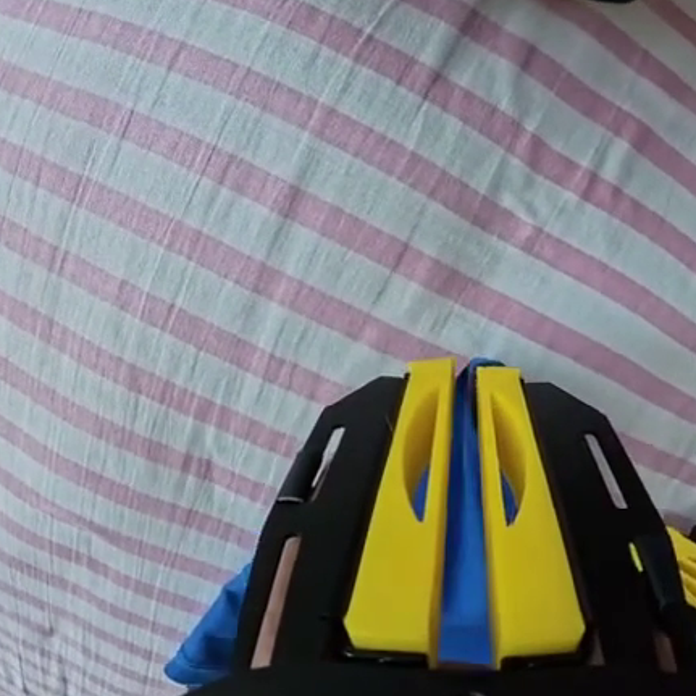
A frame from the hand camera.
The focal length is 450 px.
3D dist the spot at (514, 57) to the spot at (604, 171) ... 74mm
depth reading for the spot at (688, 91) ... 175mm
closer to viewer the spot at (107, 548) vs the spot at (344, 173) ... the spot at (344, 173)
estimated depth of the spot at (133, 167) ... 208mm
lens-to-spot at (514, 57) distance ... 183mm
